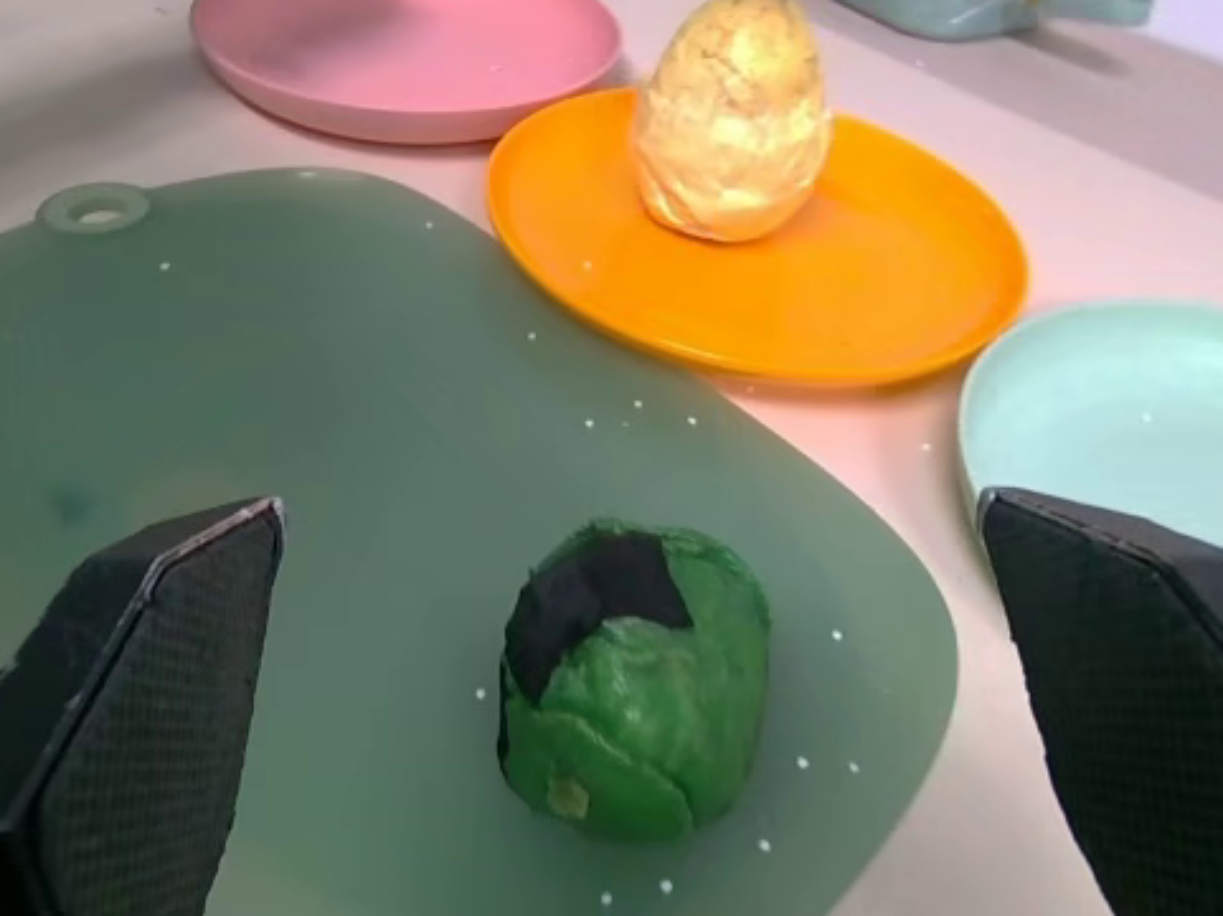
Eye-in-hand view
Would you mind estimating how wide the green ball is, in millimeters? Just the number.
49
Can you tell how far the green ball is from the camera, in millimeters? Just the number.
176
